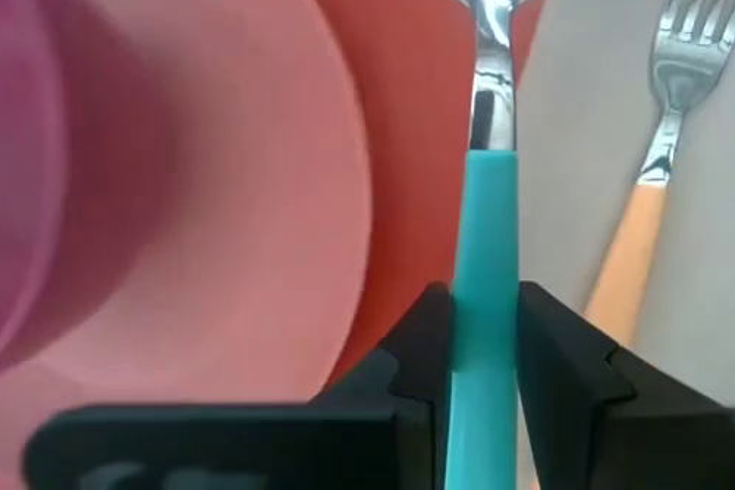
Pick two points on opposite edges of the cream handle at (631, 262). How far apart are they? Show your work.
Physical size ≈ 1.5 cm
Opposite edges: (606, 257), (649, 267)
Size in the image = √((649 − 606)² + (267 − 257)²) = 44 px
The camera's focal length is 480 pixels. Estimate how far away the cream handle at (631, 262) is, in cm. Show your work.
Distance from the camera = focal length × physical size / size in the image = 480 × 1.5 / 44 = 16.4 cm
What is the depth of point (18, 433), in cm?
20.2
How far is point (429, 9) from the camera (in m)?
0.177
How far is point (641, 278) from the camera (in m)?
0.163
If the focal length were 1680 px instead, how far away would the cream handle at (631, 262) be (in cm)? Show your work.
Distance from the camera = focal length × physical size / size in the image = 1680 × 1.5 / 44 = 57.3 cm
